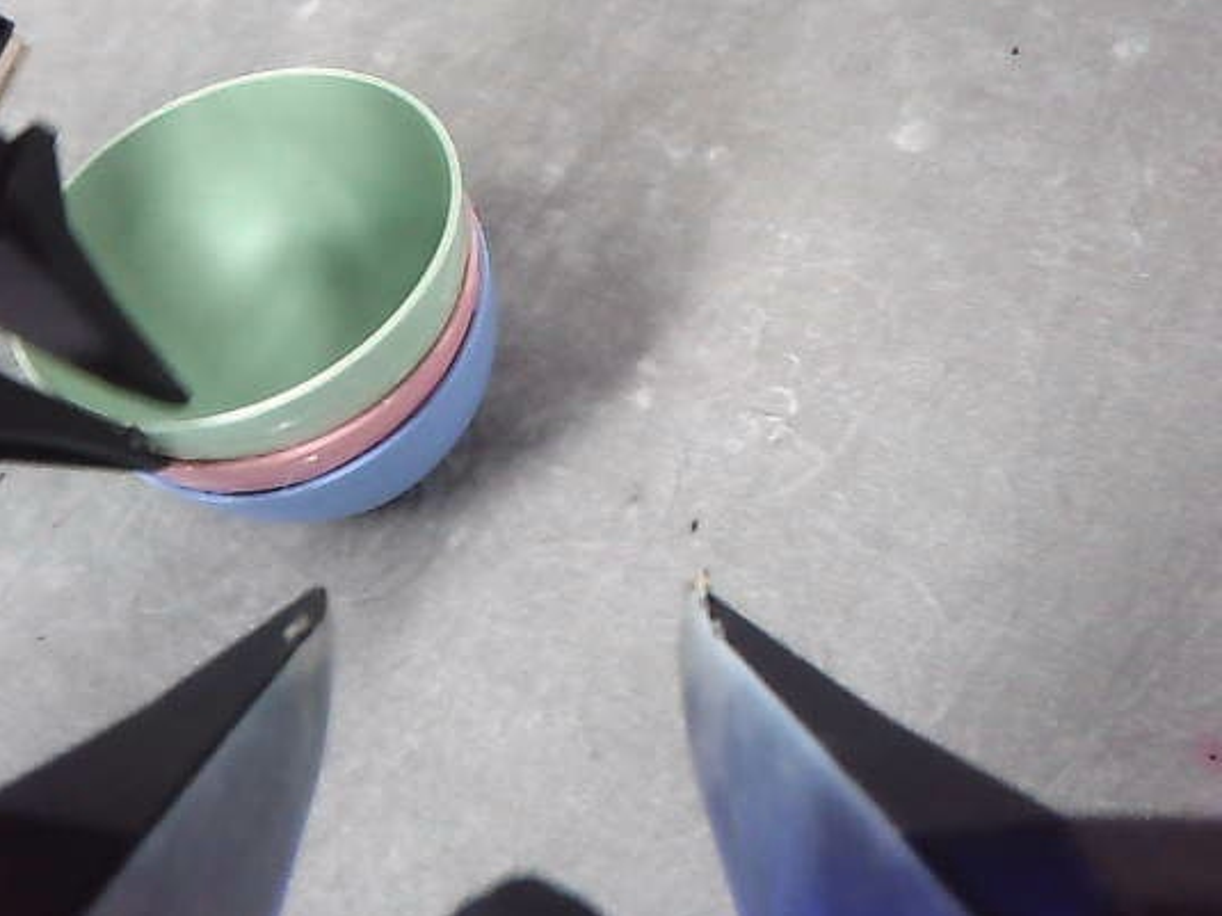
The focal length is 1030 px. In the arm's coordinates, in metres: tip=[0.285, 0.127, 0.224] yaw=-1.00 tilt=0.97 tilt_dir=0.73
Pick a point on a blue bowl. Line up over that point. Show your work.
Blue bowl: pixel (378, 476)
Going straight down, the gripper lands at: (656, 883)
Error right in the picture ≈ -0.075 m
Error up in the picture ≈ 0.112 m
Picture right, in the arm's axes = (cos(yaw), sin(yaw)) = (cos(-1.00), sin(-1.00)) = (0.540, -0.841)
Picture up, in the arm's axes = (-sin(yaw), cos(yaw)) = (0.841, 0.540)
Move = error right × picture right + error up × picture up = -0.075 × (0.540, -0.841) + 0.112 × (0.841, 0.540) = (0.054, 0.124) m
New position = tip + move = (0.285, 0.127) + (0.054, 0.124) = (0.339, 0.251) m
Distance to move = √(0.054² + 0.124²) = 0.135 m
Lined up before the move (within 0.02 m)? 0.135 ≥ 0.02, so no
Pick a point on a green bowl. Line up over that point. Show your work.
Green bowl: pixel (275, 225)
Going straight down, the gripper lands at: (656, 883)
Error right in the picture ≈ -0.123 m
Error up in the picture ≈ 0.225 m
Picture right, in the arm's axes = (cos(yaw), sin(yaw)) = (cos(-1.00), sin(-1.00)) = (0.540, -0.841)
Picture up, in the arm's axes = (-sin(yaw), cos(yaw)) = (0.841, 0.540)
Move = error right × picture right + error up × picture up = -0.123 × (0.540, -0.841) + 0.225 × (0.841, 0.540) = (0.123, 0.225) m
New position = tip + move = (0.285, 0.127) + (0.123, 0.225) = (0.408, 0.352) m
Distance to move = √(0.123² + 0.225²) = 0.256 m
Lined up before the move (within 0.02 m)? 0.256 ≥ 0.02, so no
